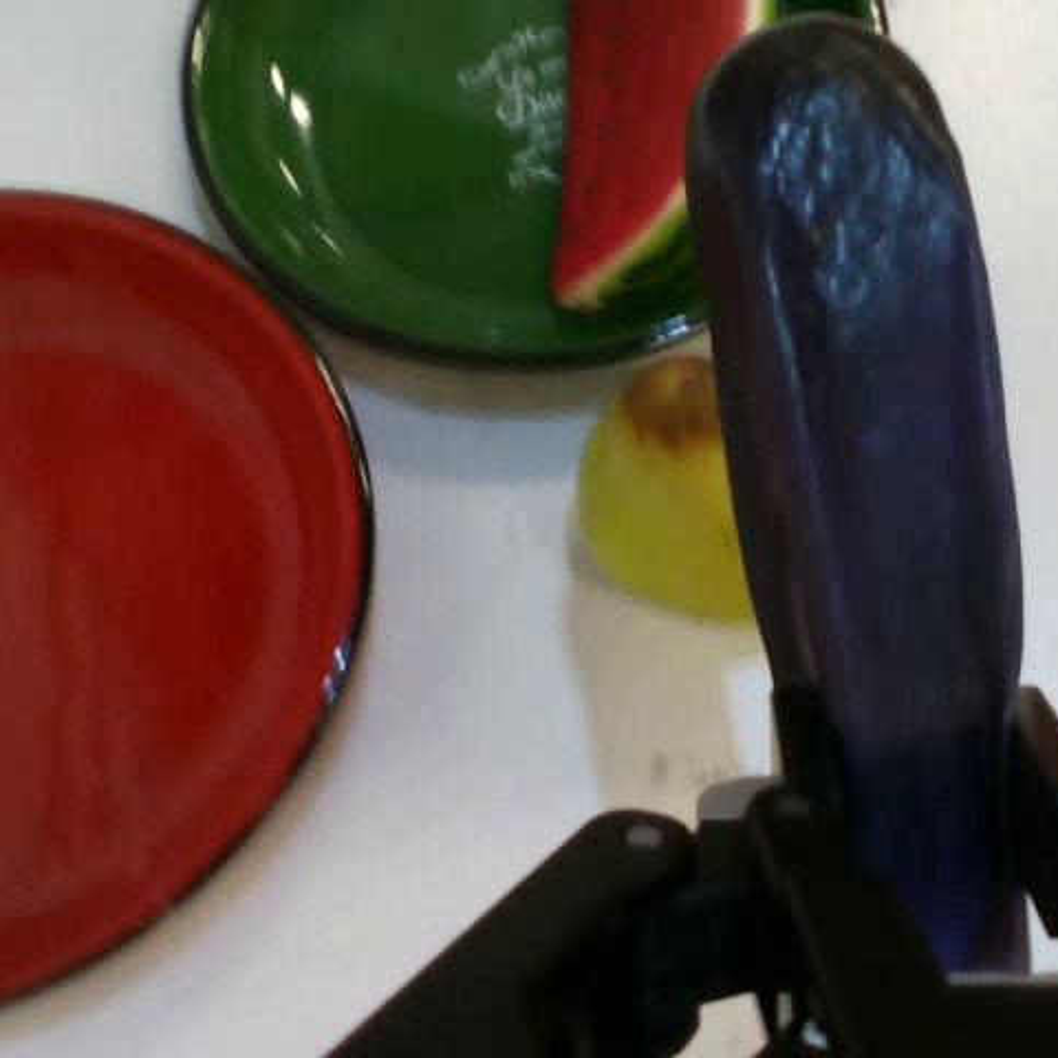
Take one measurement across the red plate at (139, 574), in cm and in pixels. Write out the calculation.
Actual span ≈ 19.8 cm
Edges: (167, 225), (167, 909)
Apparent span = 909 - 225 = 684 px
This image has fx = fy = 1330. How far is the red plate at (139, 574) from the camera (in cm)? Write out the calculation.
Distance = focal length × actual span / apparent span = 1330 × 19.8 / 684 = 38.5 cm
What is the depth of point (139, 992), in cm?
35.7
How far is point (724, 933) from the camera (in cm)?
13.4
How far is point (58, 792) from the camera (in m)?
0.371
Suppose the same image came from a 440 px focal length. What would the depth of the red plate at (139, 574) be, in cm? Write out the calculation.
Distance = focal length × actual span / apparent span = 440 × 19.8 / 684 = 12.7 cm
